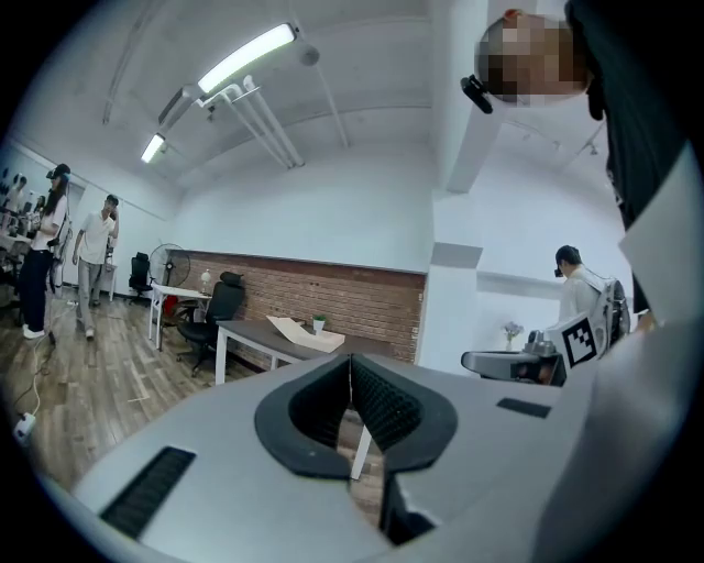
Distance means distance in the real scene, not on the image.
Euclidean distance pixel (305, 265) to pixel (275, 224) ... 0.67 metres
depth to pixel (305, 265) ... 1.85 metres
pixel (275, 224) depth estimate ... 1.91 metres
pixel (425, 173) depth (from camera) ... 1.59 metres
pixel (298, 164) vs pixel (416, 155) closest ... pixel (416, 155)
